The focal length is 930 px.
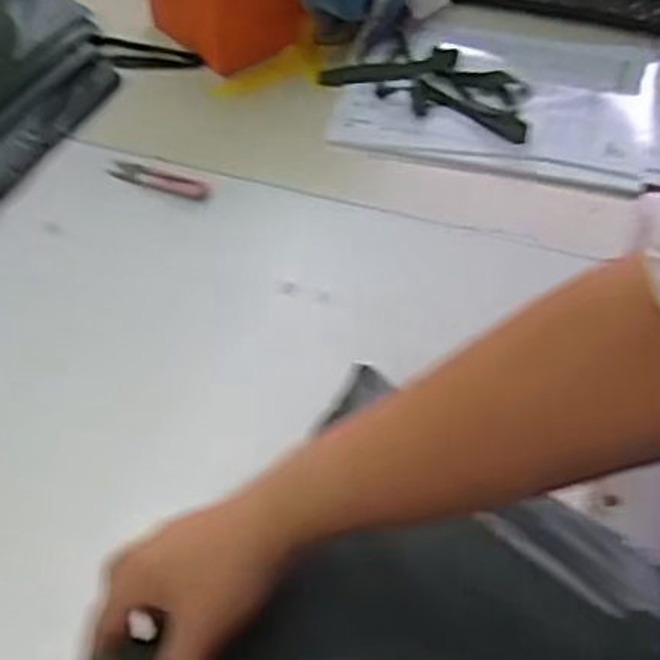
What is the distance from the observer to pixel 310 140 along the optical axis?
886mm

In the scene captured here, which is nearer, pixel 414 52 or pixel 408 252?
pixel 408 252

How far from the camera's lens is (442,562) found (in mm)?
537

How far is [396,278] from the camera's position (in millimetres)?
788

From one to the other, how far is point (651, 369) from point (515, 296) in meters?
0.38

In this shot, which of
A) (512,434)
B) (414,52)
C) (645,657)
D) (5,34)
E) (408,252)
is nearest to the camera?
(512,434)

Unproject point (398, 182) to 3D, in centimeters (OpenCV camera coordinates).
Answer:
(6.3, -13.7, 85.0)

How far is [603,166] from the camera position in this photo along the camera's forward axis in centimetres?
87.7

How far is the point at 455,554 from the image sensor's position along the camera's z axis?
1.769ft

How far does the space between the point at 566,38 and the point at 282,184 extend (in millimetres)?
427

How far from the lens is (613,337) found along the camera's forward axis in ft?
1.35

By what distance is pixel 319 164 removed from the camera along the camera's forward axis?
854 millimetres

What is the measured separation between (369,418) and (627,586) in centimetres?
19.7

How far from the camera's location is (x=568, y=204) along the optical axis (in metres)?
0.85

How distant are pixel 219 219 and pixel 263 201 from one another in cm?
4.4

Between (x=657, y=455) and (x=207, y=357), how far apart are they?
397mm

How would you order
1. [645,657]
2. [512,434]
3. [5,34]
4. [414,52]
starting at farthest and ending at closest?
[414,52] > [5,34] > [645,657] > [512,434]

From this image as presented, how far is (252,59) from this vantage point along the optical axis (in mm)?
1005

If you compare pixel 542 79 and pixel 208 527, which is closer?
pixel 208 527

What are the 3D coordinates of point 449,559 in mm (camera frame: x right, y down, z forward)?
(65, 124, 538)

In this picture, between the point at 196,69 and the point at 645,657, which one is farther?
the point at 196,69

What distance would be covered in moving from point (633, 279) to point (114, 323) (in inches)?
17.50

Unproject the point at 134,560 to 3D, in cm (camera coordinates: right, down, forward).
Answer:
(-10.1, 11.6, 49.0)
